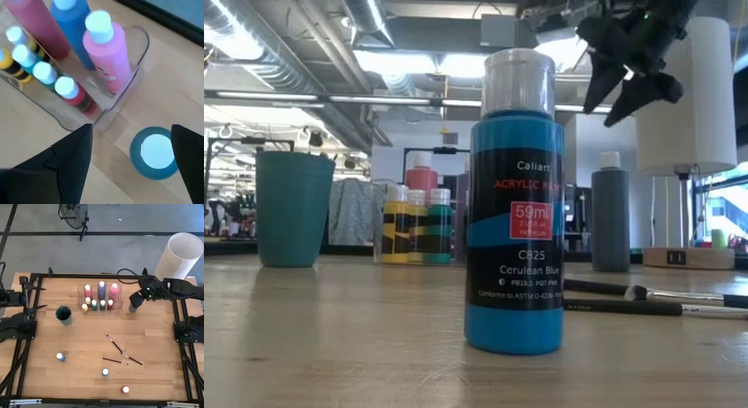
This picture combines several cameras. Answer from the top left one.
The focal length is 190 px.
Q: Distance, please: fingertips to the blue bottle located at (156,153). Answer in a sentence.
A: From the fingertips, the distance to the blue bottle located at (156,153) comes to 5.0 cm.
